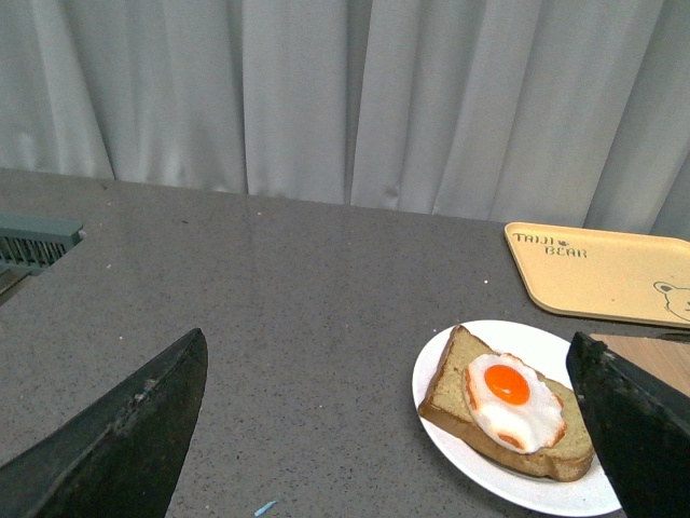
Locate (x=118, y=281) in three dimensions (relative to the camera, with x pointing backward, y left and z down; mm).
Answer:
(-540, 285, 19)

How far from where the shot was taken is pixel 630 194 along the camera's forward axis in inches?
27.03

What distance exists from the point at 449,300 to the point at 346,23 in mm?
409

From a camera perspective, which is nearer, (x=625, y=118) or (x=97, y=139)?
(x=625, y=118)

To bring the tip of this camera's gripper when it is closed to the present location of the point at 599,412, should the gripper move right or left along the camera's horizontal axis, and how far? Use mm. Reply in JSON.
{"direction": "right", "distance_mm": 43}

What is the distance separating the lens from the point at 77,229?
633mm

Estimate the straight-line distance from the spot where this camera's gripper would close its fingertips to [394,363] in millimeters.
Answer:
357

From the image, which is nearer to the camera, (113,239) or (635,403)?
(635,403)

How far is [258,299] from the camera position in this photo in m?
0.52

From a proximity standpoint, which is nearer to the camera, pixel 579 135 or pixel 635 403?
pixel 635 403

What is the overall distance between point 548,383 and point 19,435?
0.45 meters

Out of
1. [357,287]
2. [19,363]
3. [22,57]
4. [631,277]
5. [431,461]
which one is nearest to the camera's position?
[431,461]

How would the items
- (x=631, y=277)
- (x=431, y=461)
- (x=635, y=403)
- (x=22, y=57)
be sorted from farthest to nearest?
(x=22, y=57)
(x=631, y=277)
(x=431, y=461)
(x=635, y=403)

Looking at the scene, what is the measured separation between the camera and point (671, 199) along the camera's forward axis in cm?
69.0

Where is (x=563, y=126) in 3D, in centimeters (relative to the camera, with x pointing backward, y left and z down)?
(-63.4, -32.5, -20.6)

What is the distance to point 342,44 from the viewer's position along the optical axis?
613 millimetres

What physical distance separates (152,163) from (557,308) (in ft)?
2.30

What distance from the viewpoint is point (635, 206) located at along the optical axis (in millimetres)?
693

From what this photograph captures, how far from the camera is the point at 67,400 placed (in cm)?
38.4

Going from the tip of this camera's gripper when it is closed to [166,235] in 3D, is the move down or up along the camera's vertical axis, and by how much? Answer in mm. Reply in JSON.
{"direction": "up", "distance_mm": 66}

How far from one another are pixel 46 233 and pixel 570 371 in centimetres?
72.1

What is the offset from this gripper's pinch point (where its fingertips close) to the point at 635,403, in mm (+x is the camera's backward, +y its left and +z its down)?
(24, -44, 4)

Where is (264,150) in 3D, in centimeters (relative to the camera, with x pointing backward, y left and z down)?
(-72.3, 13.4, -19.3)

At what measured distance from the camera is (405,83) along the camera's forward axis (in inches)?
24.55

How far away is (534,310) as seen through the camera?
1.779 ft

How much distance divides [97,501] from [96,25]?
79.5 centimetres

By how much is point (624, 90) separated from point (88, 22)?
31.32 inches
